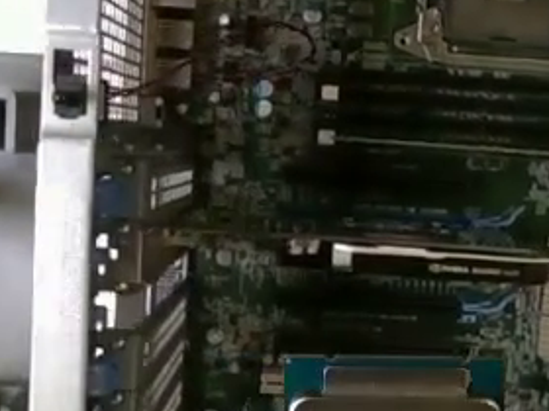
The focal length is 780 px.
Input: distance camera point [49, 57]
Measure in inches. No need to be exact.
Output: 9
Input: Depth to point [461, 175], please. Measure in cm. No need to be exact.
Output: 37
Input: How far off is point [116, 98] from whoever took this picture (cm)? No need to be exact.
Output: 31
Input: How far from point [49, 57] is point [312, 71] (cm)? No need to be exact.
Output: 17
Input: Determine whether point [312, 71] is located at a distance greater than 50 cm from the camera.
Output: No
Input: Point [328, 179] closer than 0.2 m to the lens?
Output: No
